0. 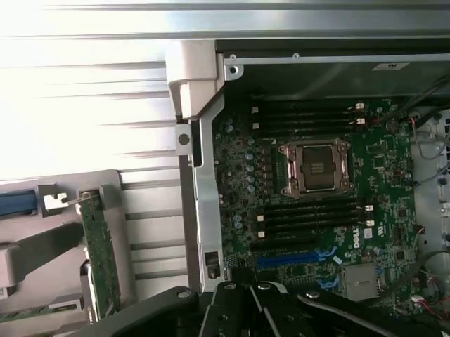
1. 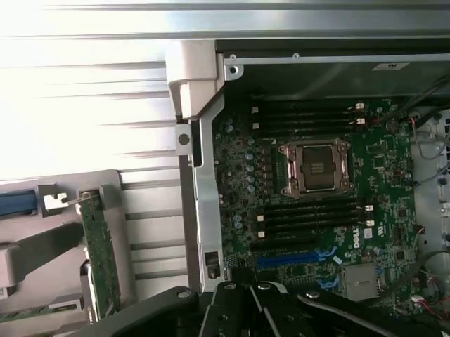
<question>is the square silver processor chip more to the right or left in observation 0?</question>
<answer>right</answer>
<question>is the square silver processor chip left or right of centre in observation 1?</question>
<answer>right</answer>
